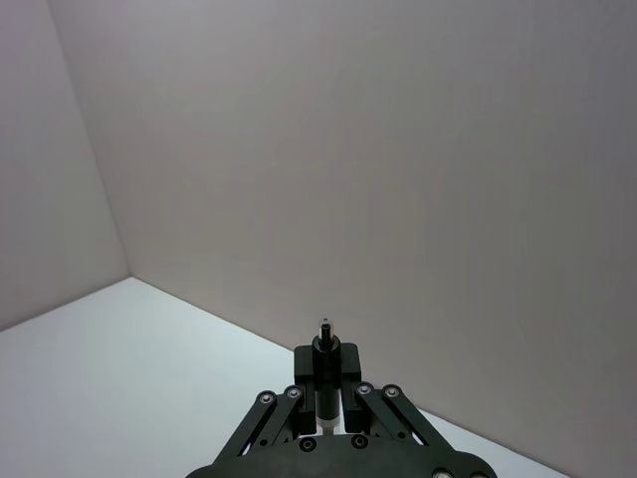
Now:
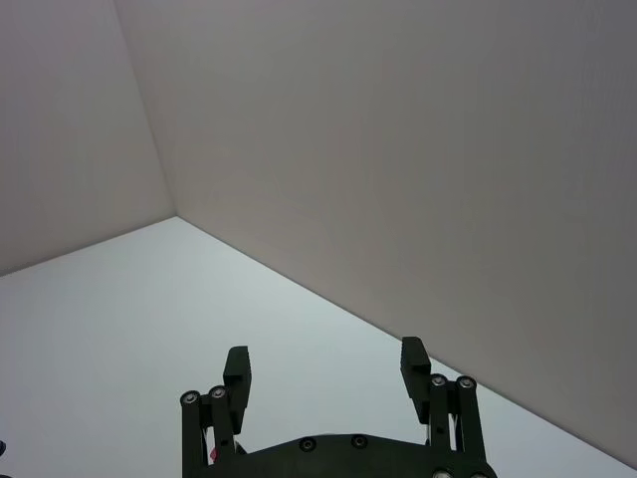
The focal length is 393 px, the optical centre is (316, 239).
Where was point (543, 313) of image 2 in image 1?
[483, 352]
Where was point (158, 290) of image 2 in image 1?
[128, 355]
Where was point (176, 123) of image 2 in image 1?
[136, 190]
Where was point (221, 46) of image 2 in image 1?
[192, 129]
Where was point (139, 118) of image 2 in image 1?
[95, 183]
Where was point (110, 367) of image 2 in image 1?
[93, 441]
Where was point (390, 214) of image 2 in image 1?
[355, 277]
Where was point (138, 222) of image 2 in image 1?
[92, 284]
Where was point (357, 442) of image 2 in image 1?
on the gripper
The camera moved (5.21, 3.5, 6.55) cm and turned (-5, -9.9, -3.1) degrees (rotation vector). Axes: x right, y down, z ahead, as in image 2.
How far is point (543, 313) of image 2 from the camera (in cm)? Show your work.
Match in image 1: (483, 352)
Lens distortion: small
Corrected for the turn = (483, 352) rotated by (5, 9.9, 3.1) degrees = (559, 336)
Shift in y = 336 - 313 = 23 px
Pixels from centre = 336 - 239 = 97 px
Depth = (focal length · move down - pixels from centre · move ahead) / shift = (393 · 3.5 - 97 · 6.55) / 23 = (1375.5 - 635.35) / 23 = 740.15 / 23 = 32.2 cm
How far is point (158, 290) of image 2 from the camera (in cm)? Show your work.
Match in image 1: (128, 355)
Lens distortion: small
Corrected for the turn = (128, 355) rotated by (5, 9.9, 3.1) degrees = (204, 305)
Shift in x = 204 - 158 = 46 px
Pixels from centre = 204 - 316 = -112 px
Depth = (focal length · move right - pixels from centre · move ahead) / shift = (393 · 5.21 - (-112) · 6.55) / 46 = (2047.53 - (-733.6)) / 46 = 2781.13 / 46 = 60.5 cm
